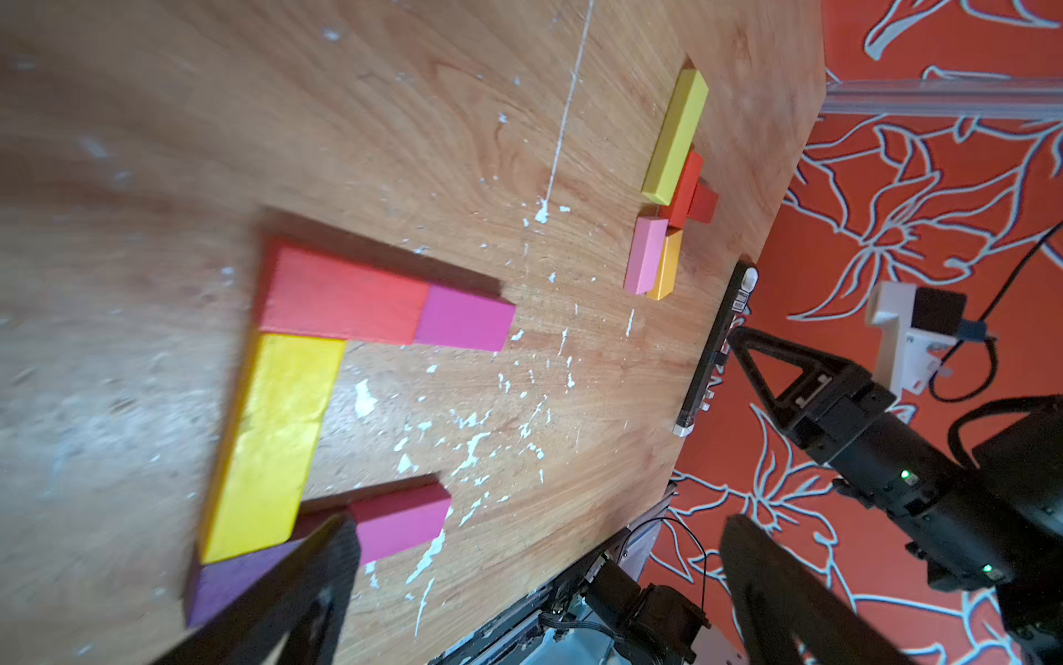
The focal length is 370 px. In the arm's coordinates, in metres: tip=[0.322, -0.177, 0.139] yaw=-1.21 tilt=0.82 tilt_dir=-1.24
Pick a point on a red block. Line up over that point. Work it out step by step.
Red block: pixel (338, 298)
Where the gripper would land: (344, 351)
Offset right in the image ~ -0.001 m
Offset up in the image ~ 0.029 m
Image right, in the arm's axes = (cos(yaw), sin(yaw)) = (cos(-1.21), sin(-1.21)) = (0.353, -0.936)
Image up, in the arm's axes = (-sin(yaw), cos(yaw)) = (0.936, 0.353)
Move = offset right * image right + offset up * image up = -0.001 * (0.353, -0.936) + 0.029 * (0.936, 0.353) = (0.027, 0.011) m
New position = tip + move = (0.322, -0.177) + (0.027, 0.011) = (0.349, -0.166) m
Length of the move = sqrt(0.027**2 + 0.011**2) = 0.029 m
Lined up before the move (within 0.02 m)? 0.029 >= 0.02, so no
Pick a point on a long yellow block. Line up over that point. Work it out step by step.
Long yellow block: pixel (293, 366)
Where the gripper would land: (344, 351)
Offset right in the image ~ -0.022 m
Offset up in the image ~ 0.009 m, after correcting for the viewing angle (in raw pixels, the point is below the landing spot)
Image right, in the arm's axes = (cos(yaw), sin(yaw)) = (cos(-1.21), sin(-1.21)) = (0.353, -0.936)
Image up, in the arm's axes = (-sin(yaw), cos(yaw)) = (0.936, 0.353)
Move = offset right * image right + offset up * image up = -0.022 * (0.353, -0.936) + 0.009 * (0.936, 0.353) = (0.001, 0.024) m
New position = tip + move = (0.322, -0.177) + (0.001, 0.024) = (0.323, -0.153) m
Length of the move = sqrt(0.001**2 + 0.024**2) = 0.024 m
Lined up before the move (within 0.02 m)? 0.024 >= 0.02, so no
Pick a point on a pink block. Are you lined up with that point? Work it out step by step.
Pink block: pixel (651, 227)
Where the gripper would land: (344, 351)
Offset right in the image ~ 0.238 m
Offset up in the image ~ 0.008 m
Image right, in the arm's axes = (cos(yaw), sin(yaw)) = (cos(-1.21), sin(-1.21)) = (0.353, -0.936)
Image up, in the arm's axes = (-sin(yaw), cos(yaw)) = (0.936, 0.353)
Move = offset right * image right + offset up * image up = 0.238 * (0.353, -0.936) + 0.008 * (0.936, 0.353) = (0.092, -0.220) m
New position = tip + move = (0.322, -0.177) + (0.092, -0.220) = (0.414, -0.397) m
Length of the move = sqrt(0.092**2 + (-0.220)**2) = 0.238 m
Lined up (within 0.02 m)? 0.238 >= 0.02, so no
